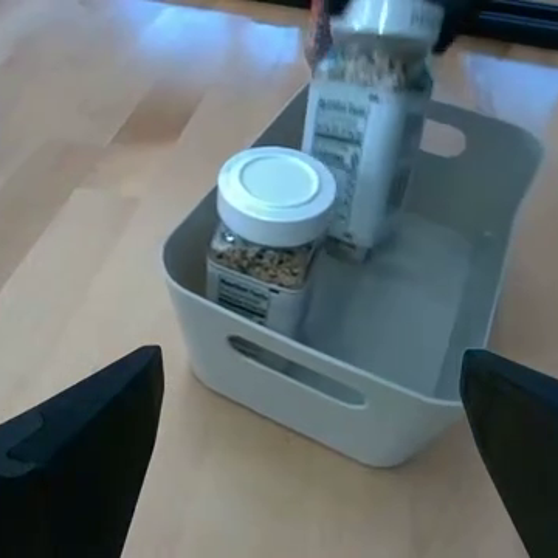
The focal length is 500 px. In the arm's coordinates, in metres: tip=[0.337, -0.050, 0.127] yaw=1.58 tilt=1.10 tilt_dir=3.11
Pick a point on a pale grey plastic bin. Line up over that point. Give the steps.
Pale grey plastic bin: pixel (375, 427)
Where the gripper would land: (254, 551)
Error right in the picture ≈ 0.044 m
Error up in the picture ≈ 0.034 m
Picture right, in the arm's axes = (cos(yaw), sin(yaw)) = (cos(1.58), sin(1.58)) = (-0.009, 1.000)
Picture up, in the arm's axes = (-sin(yaw), cos(yaw)) = (-1.000, -0.009)
Move = error right × picture right + error up × picture up = 0.044 × (-0.009, 1.000) + 0.034 × (-1.000, -0.009) = (-0.034, 0.044) m
Target = tip + move = (0.337, -0.050) + (-0.034, 0.044) = (0.303, -0.006) m
Length of the move = √((-0.034)² + 0.044²) = 0.056 m
Lined up before the move (within 0.02 m)? 0.056 ≥ 0.02, so no
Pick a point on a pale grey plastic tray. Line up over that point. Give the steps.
Pale grey plastic tray: pixel (459, 279)
Where the gripper would land: (254, 551)
Error right in the picture ≈ 0.124 m
Error up in the picture ≈ 0.152 m
Picture right, in the arm's axes = (cos(yaw), sin(yaw)) = (cos(1.58), sin(1.58)) = (-0.009, 1.000)
Picture up, in the arm's axes = (-sin(yaw), cos(yaw)) = (-1.000, -0.009)
Move = error right × picture right + error up × picture up = 0.124 × (-0.009, 1.000) + 0.152 × (-1.000, -0.009) = (-0.153, 0.123) m
Target = tip + move = (0.337, -0.050) + (-0.153, 0.123) = (0.184, 0.073) m
Length of the move = √((-0.153)² + 0.123²) = 0.196 m
Lined up before the move (within 0.02 m)? 0.196 ≥ 0.02, so no
